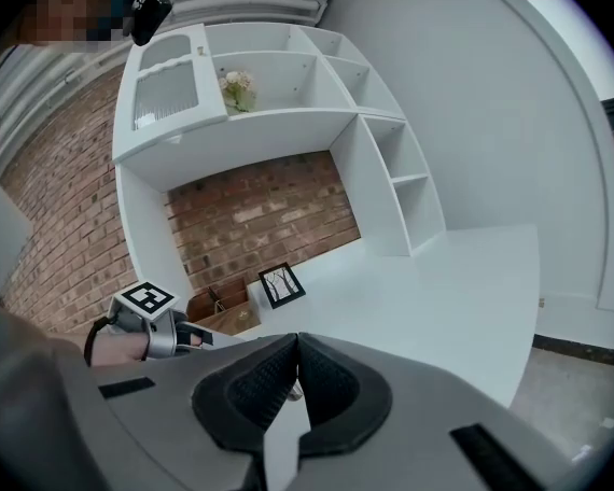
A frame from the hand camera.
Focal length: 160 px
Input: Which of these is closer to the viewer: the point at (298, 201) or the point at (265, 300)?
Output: The point at (265, 300)
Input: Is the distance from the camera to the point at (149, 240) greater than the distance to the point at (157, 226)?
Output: No
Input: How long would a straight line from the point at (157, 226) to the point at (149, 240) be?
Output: 9.0 centimetres
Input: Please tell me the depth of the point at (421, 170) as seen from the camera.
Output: 58.3 centimetres
